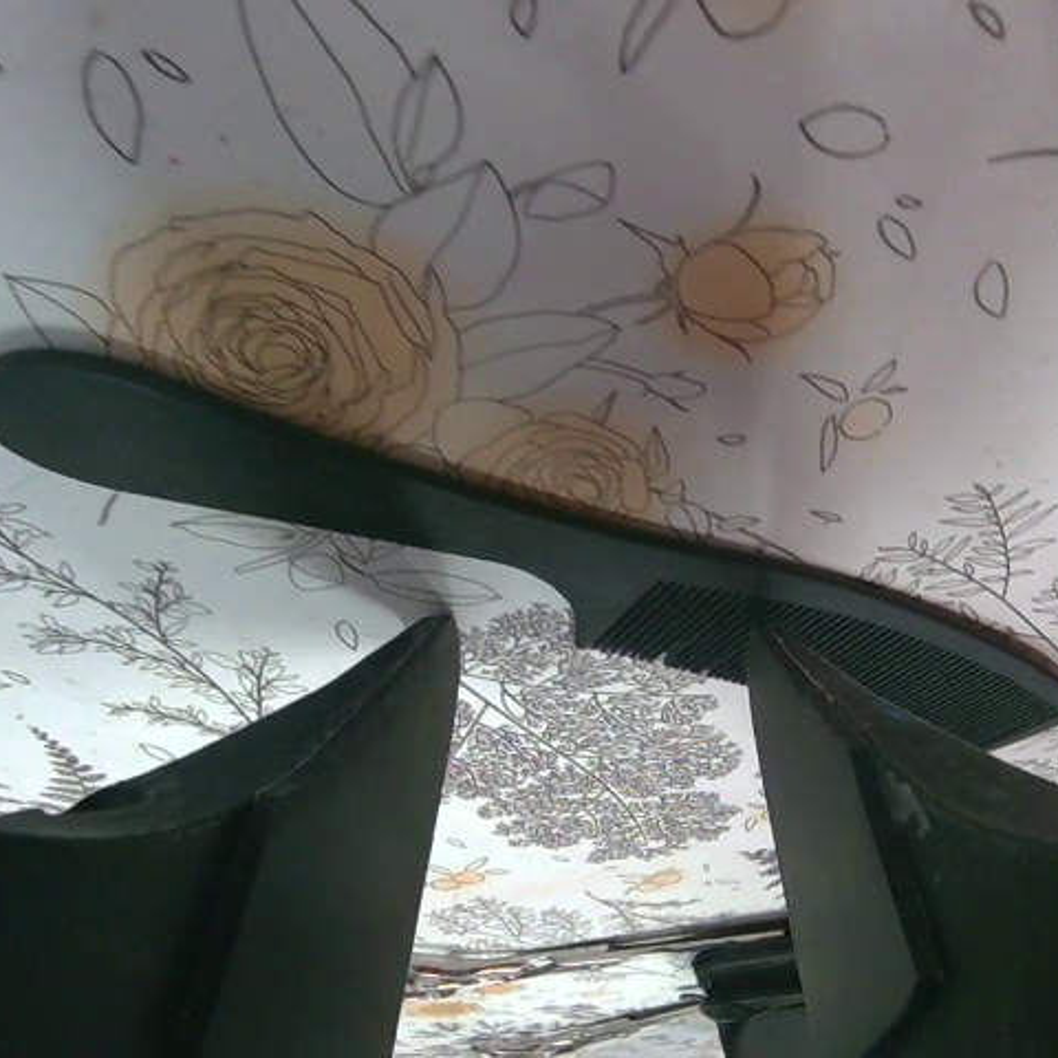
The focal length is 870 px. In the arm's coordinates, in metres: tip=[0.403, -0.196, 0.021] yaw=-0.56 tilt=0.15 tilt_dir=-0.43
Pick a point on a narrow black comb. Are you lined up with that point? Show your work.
Narrow black comb: pixel (100, 419)
Going straight down, the gripper lands at: (598, 629)
Gap right in the picture ≈ -0.059 m
Gap up in the picture ≈ 0.057 m
Picture right, in the arm's axes = (cos(yaw), sin(yaw)) = (cos(-0.56), sin(-0.56)) = (0.847, -0.531)
Picture up, in the arm's axes = (-sin(yaw), cos(yaw)) = (0.531, 0.847)
Move = gap right × picture right + gap up × picture up = -0.059 × (0.847, -0.531) + 0.057 × (0.531, 0.847) = (-0.020, 0.080) m
Target = tip + move = (0.403, -0.196) + (-0.020, 0.080) = (0.383, -0.116) m
Distance to move = √((-0.020)² + 0.080²) = 0.082 m
Lined up (within 0.02 m)? 0.082 ≥ 0.02, so no
